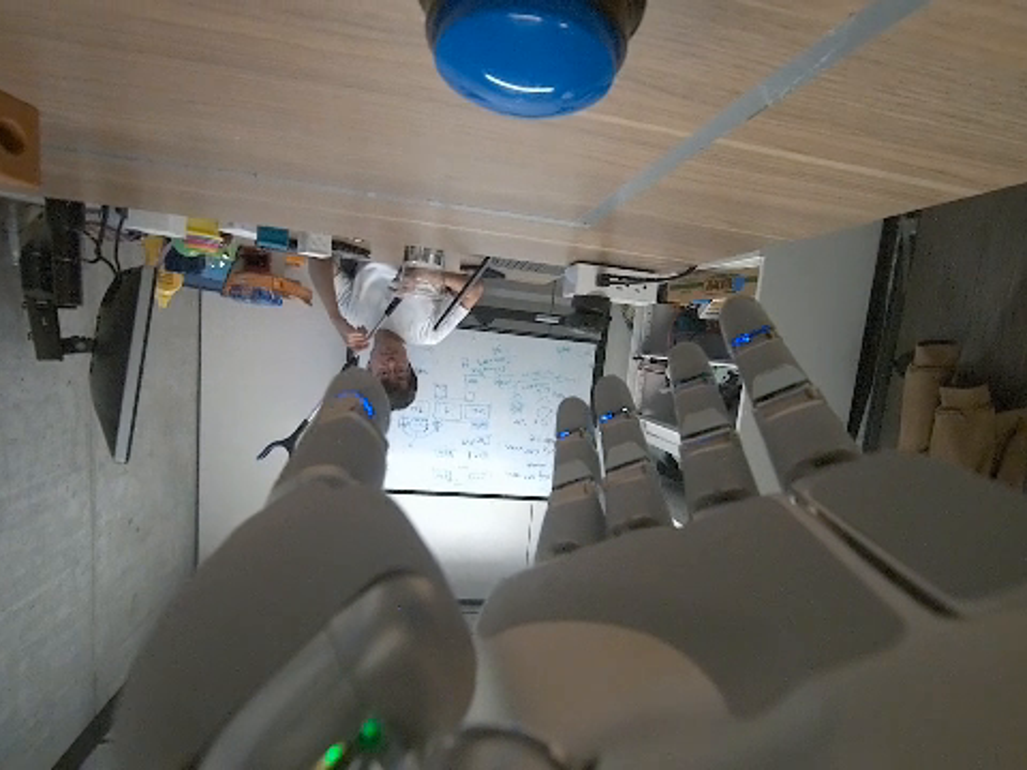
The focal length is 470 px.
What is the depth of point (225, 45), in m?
0.250
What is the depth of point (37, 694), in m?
1.448
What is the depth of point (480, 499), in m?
2.609
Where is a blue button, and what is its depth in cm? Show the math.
Location: (527, 52)
Edges: (435, 58), (621, 58)
Span in the image = 621 - 435 = 186 px
True span ≈ 6.9 cm
Distance = focal length * true span / span in the image = 470 * 6.9 / 186 = 17.4 cm
